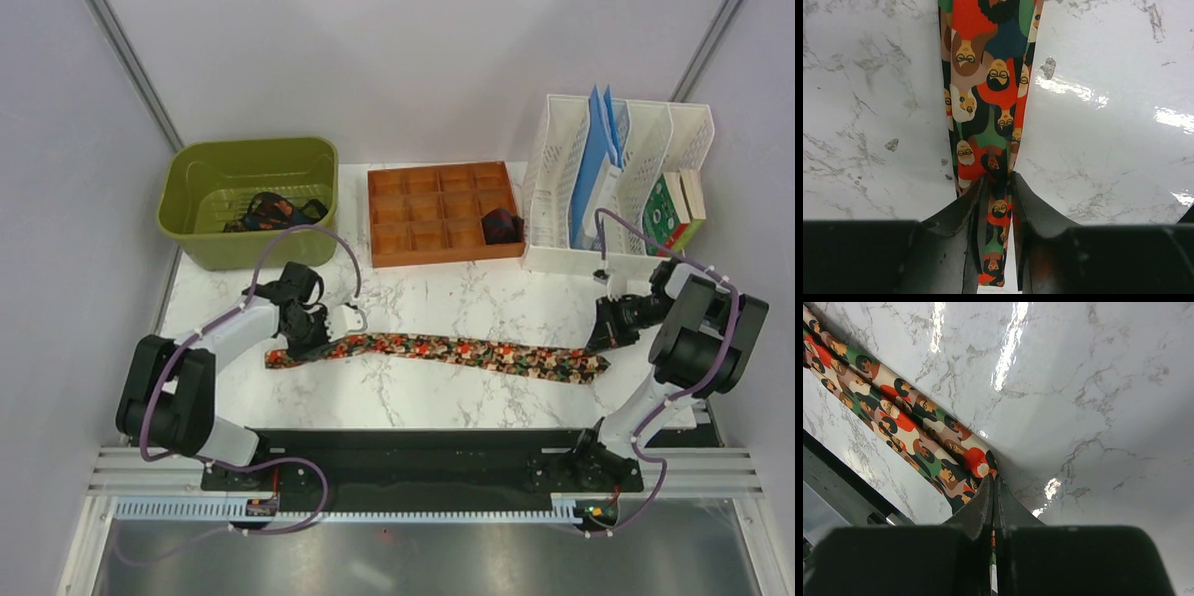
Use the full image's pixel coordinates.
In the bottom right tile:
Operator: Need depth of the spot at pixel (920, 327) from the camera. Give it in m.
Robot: approx. 0.138 metres
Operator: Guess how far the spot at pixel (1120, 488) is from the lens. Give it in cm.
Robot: approx. 11.9 centimetres
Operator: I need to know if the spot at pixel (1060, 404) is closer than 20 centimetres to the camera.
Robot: yep
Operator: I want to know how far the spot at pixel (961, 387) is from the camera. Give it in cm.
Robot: approx. 14.2 centimetres
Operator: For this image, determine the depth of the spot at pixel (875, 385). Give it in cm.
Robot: approx. 17.8 centimetres
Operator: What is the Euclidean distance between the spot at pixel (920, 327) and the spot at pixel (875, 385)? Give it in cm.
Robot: approx. 6.6 centimetres
